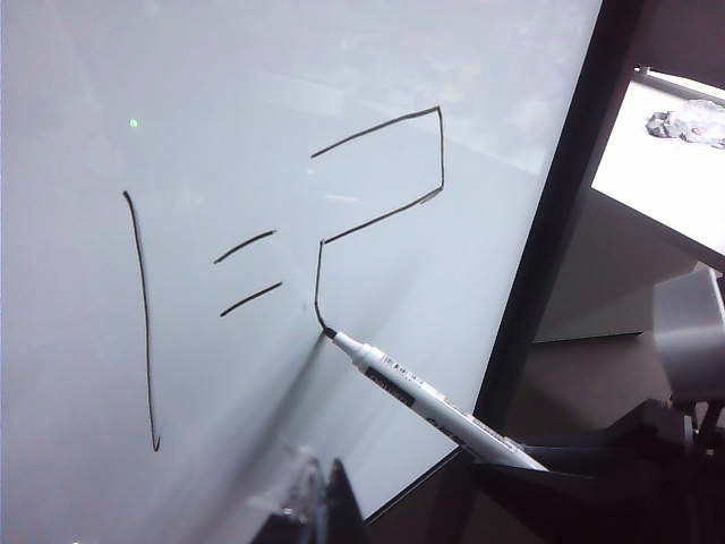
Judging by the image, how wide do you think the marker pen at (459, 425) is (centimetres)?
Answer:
1.4 cm
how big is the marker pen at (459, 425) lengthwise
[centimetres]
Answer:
11.6 cm
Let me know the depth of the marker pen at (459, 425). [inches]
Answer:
9.9 in
